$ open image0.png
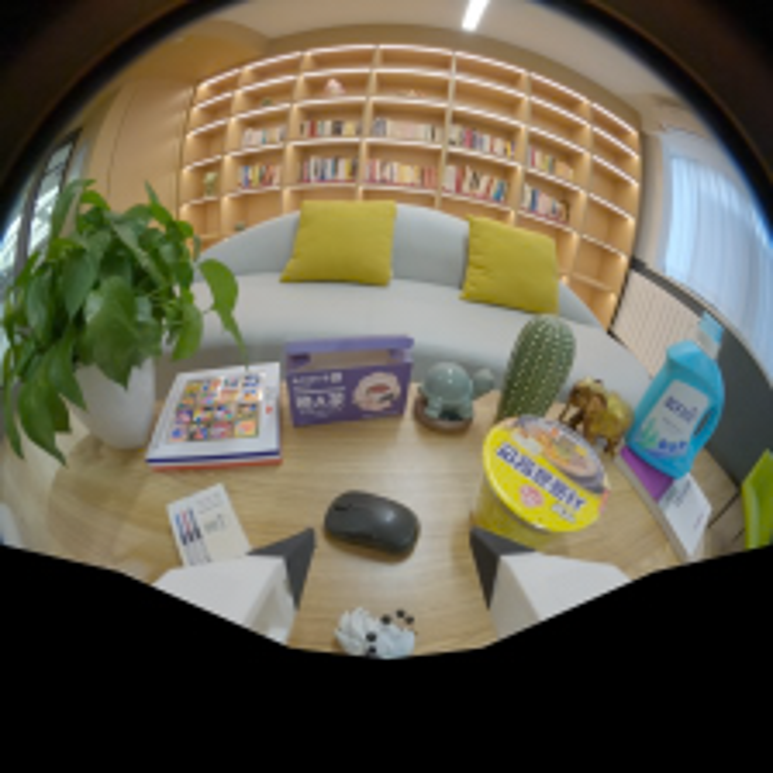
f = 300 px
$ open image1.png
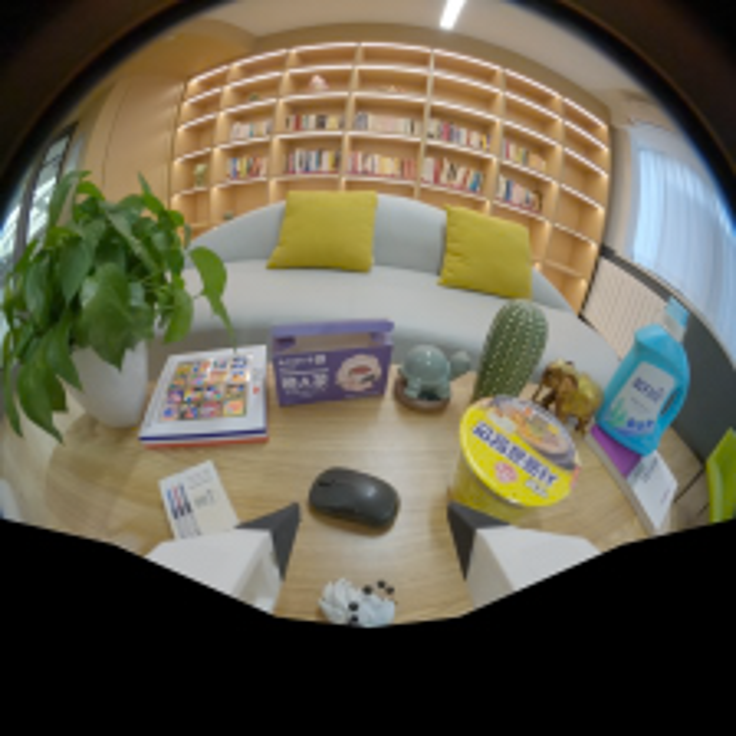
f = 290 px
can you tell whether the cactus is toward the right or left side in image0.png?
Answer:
right
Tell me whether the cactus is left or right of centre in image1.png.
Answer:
right
